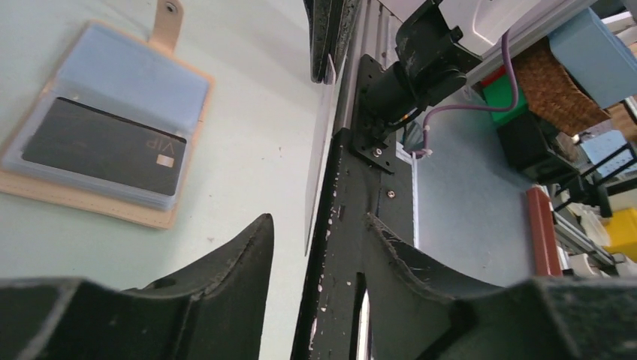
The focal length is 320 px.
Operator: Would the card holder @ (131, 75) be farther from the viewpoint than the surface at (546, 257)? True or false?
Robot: False
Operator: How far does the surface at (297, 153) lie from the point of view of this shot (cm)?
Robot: Somewhere near 33.5 centimeters.
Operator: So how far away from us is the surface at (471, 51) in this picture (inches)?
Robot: It's roughly 13.0 inches from the lens.
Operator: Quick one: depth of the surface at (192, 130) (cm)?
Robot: The camera is 26.5 centimeters from the surface at (192, 130).
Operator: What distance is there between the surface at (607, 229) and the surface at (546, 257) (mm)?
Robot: roughly 3676 millimeters
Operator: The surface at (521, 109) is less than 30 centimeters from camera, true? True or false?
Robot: False
